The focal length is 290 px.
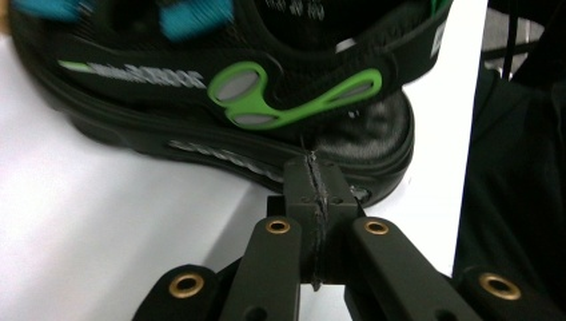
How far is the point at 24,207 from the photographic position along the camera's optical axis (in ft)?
0.397

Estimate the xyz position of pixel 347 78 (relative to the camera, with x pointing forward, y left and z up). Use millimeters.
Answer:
(96, -21, 27)

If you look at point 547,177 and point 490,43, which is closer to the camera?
point 547,177

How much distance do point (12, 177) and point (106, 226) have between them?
4.5 cm

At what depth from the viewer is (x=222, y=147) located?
12.5 centimetres

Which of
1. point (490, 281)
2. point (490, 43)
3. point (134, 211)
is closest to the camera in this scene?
point (490, 281)

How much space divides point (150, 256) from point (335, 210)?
8.7 centimetres

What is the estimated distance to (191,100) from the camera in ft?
0.356

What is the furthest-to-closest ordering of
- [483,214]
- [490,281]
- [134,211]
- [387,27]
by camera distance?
[483,214] → [134,211] → [387,27] → [490,281]

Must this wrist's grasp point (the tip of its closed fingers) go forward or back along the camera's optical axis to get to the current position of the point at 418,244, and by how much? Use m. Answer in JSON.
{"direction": "forward", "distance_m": 0.028}

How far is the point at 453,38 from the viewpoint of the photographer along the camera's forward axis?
22.7 centimetres

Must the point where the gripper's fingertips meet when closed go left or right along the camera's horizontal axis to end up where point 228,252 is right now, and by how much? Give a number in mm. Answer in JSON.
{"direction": "left", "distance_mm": 33}

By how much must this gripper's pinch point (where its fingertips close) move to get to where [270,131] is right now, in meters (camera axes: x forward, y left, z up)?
(0.006, 0.015, 0.019)

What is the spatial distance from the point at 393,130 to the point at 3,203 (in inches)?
6.77

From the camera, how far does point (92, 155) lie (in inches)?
5.40

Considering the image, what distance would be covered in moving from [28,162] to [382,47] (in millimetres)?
154

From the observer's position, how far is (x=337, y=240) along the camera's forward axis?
0.078 m

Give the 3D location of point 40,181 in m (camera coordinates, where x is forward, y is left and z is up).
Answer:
(0.127, 0.107, -0.009)

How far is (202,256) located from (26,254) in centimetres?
6.8

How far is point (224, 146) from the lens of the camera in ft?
0.404

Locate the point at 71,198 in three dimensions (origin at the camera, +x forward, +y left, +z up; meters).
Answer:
(0.127, 0.093, -0.017)

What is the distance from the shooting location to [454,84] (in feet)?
0.661

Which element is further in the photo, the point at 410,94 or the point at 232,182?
the point at 410,94

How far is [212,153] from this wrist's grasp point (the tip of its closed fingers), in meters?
0.047

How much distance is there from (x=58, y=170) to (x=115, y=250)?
1.86 inches

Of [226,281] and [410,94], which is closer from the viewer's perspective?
[226,281]

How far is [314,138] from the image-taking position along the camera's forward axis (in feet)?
0.385
